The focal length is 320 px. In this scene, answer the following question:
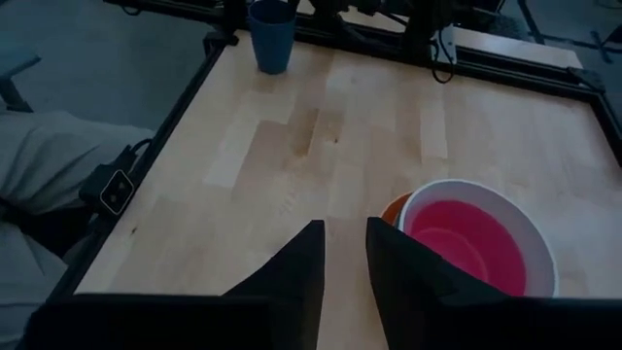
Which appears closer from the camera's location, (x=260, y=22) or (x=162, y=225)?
(x=162, y=225)

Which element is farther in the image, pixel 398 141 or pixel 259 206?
pixel 398 141

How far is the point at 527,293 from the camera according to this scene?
0.292m

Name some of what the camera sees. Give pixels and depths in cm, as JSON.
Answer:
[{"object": "pink bowl", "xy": [474, 238], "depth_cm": 35.2}]

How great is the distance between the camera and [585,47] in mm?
2564

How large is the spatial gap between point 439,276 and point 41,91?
6.559ft

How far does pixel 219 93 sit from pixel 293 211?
25.9 cm

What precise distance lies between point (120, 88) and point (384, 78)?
1.475 metres

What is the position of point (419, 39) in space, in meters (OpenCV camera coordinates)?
(0.206, -0.268, 0.610)

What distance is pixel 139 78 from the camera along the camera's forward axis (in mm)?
1609

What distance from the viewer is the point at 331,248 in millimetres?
393

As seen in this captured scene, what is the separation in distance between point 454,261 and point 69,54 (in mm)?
2107

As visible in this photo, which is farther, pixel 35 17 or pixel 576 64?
pixel 35 17

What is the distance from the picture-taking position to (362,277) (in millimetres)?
376

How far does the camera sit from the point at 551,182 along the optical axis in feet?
1.626

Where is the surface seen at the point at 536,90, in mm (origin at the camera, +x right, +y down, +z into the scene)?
(455, -175, 635)

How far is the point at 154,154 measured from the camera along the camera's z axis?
1.468 feet

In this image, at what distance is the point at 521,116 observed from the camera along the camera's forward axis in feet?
1.921
